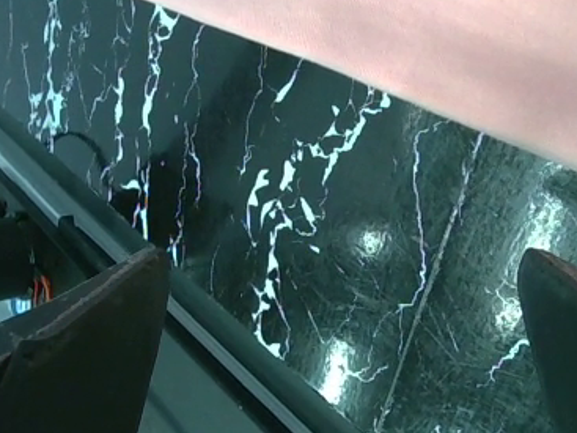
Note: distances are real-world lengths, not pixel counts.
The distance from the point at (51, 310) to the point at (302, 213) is 6.9 in.
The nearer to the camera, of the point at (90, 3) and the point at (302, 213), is the point at (302, 213).
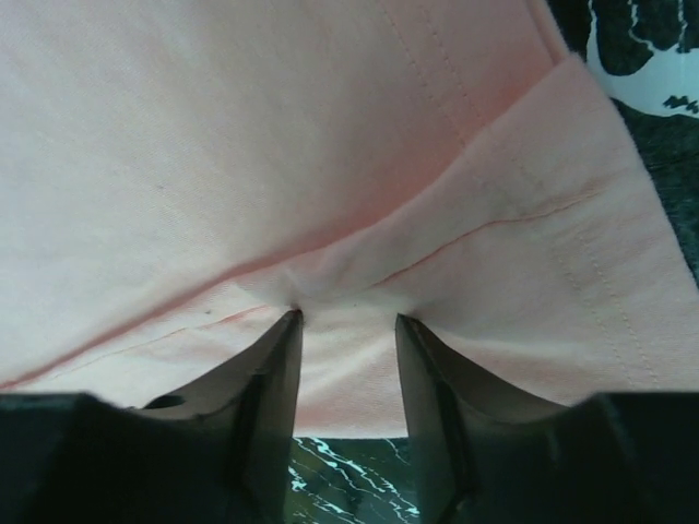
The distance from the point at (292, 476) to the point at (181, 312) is 6.7 in.
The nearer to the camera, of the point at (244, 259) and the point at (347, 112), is the point at (347, 112).
